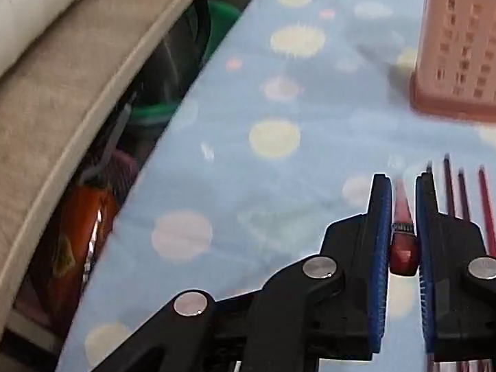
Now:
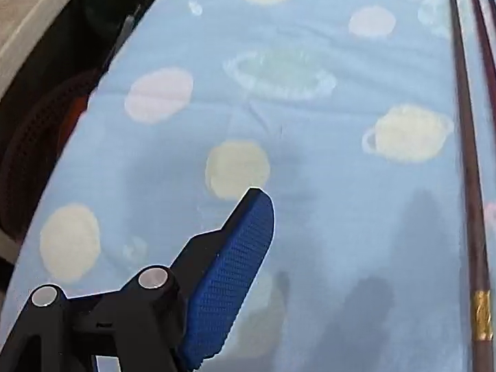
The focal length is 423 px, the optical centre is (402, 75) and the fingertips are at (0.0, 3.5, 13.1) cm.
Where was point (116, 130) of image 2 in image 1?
[146, 264]
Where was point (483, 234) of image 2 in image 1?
[439, 371]
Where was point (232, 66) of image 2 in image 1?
[245, 218]
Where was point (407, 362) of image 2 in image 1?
out of view
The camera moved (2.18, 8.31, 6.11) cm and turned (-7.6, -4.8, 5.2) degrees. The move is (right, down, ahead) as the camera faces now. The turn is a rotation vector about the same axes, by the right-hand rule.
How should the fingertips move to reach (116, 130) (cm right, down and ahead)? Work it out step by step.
Match in image 1: (146, 264)
Lens distortion: noticeable, but triangulation still works here
Corrected for the turn = (146, 264) rotated by (7.6, 4.8, -5.2) degrees = (217, 212)
Shift in x = 217 - 116 = 101 px
Pixels from centre = 217 - 402 = -185 px
Depth = (focal length * move right - pixels from centre * move ahead) / shift = (423 * 2.18 - (-185) * 6.11) / 101 = (922.14 - (-1130.35)) / 101 = 2052.49 / 101 = 20.3 cm
Right of the camera ≈ -16.6 cm
Down from the camera ≈ 3.2 cm
Offset = (right, down, depth) - fingertips = (-16.6, 3.2, 20.3) - (0.0, 3.5, 13.1) = (-16.6, -0.3, 7.2) cm
Is that point where the fingertips would close? no
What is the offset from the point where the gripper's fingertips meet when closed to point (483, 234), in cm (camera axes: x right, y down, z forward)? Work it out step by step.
Match in image 1: (439, 371)
Lens distortion: too large to triangulate
Estimated depth ≈ 17.5 cm
Right of the camera ≈ 3.6 cm
Down from the camera ≈ 7.0 cm
Offset = (right, down, depth) - fingertips = (3.6, 7.0, 17.5) - (0.0, 3.5, 13.1) = (3.6, 3.5, 4.4) cm
Is that point where the fingertips would close? no
